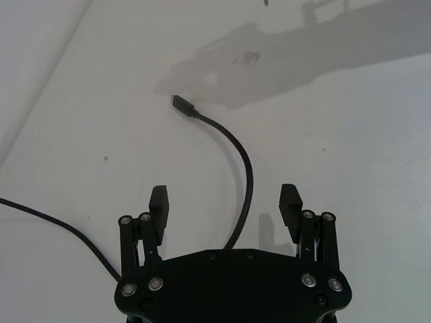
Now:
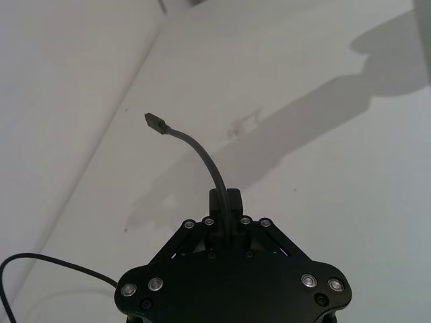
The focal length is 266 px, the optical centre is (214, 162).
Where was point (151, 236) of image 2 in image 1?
[140, 173]
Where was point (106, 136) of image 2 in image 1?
[84, 26]
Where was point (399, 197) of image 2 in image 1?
out of view
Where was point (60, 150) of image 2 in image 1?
[22, 36]
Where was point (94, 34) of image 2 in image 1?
out of view
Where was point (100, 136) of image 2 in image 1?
[77, 24]
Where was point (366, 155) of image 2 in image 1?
[429, 116]
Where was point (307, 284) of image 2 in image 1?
on the gripper
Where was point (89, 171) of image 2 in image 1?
[63, 71]
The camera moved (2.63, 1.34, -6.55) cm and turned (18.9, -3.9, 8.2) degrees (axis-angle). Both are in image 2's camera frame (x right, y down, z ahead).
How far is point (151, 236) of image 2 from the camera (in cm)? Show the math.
Same point in image 1: (140, 173)
Lens distortion: small
Corrected for the turn = (140, 173) rotated by (-18.9, 3.9, -8.2) degrees = (163, 274)
Disparity in y = 274 - 236 = 38 px
Pixels from centre = 274 - 162 = 112 px
Depth = (focal length × move down - pixels from centre × move ahead) / disparity = (266 × 1.34 - 112 × (-6.55)) / 38 = (356.44 - (-733.6)) / 38 = 1090.04 / 38 = 28.7 cm
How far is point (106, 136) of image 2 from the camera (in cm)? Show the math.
Same point in image 1: (84, 26)
Lens distortion: small
Corrected for the turn = (84, 26) rotated by (-18.9, 3.9, -8.2) degrees = (106, 142)
Disparity in y = 142 - 136 = 6 px, too small to triangulate
Estimated depth ≈ 49.2 cm
